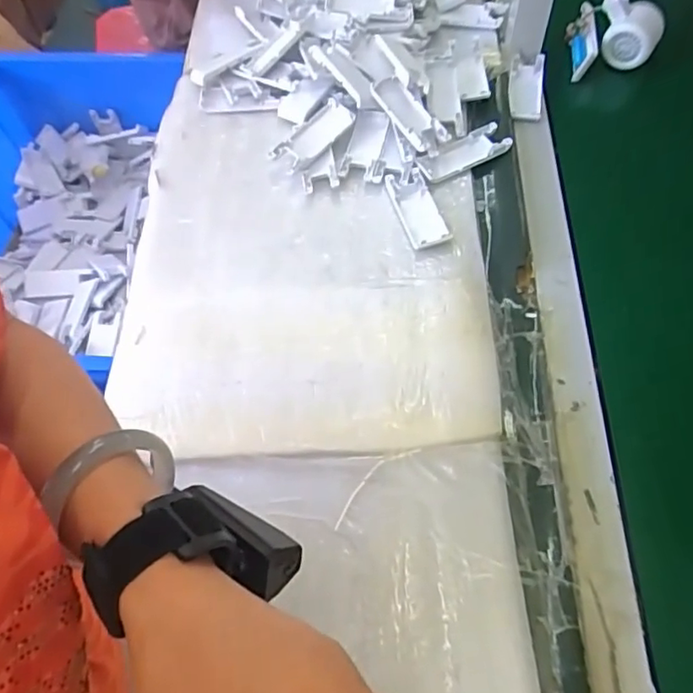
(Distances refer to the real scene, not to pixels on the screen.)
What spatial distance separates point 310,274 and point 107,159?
2.058 feet

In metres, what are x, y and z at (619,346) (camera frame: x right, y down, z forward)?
(0.412, -0.001, 0.879)

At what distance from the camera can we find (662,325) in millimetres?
844

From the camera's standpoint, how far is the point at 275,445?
500 mm

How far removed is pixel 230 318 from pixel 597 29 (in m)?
0.599

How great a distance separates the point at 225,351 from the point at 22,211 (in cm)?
62.3

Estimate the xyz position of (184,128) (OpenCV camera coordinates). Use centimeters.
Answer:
(-19.5, -26.2, 70.0)

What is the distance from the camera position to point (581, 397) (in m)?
0.516

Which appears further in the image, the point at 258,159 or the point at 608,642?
the point at 258,159

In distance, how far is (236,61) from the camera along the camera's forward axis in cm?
72.4

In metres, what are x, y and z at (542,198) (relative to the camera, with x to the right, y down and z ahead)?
(0.214, -0.161, 0.632)

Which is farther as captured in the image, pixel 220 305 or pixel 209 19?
pixel 209 19

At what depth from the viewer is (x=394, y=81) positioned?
2.210 ft

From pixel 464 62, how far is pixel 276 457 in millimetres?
552

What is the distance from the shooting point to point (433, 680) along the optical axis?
16.37 inches

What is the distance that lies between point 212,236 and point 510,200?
0.323m

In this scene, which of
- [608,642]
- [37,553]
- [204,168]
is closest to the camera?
[37,553]

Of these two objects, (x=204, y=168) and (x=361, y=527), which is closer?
(x=361, y=527)

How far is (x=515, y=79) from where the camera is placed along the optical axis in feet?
2.377

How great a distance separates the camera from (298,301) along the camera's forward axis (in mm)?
565

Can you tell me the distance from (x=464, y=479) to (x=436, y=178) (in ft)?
1.101

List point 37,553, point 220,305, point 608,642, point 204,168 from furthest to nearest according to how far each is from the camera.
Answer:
point 204,168 → point 220,305 → point 608,642 → point 37,553

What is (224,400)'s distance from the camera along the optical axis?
520mm
